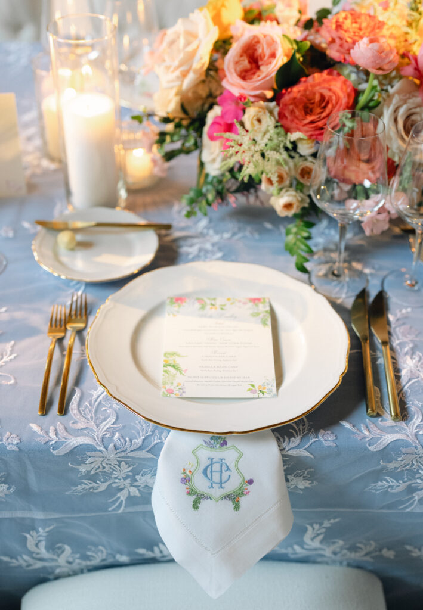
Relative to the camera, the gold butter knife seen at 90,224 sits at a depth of 109.1 centimeters.
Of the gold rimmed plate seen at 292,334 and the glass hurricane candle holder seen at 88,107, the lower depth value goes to the gold rimmed plate.
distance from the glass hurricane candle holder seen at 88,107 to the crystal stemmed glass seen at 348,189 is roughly 36.6 centimeters
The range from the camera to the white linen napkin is 82.6 centimeters.
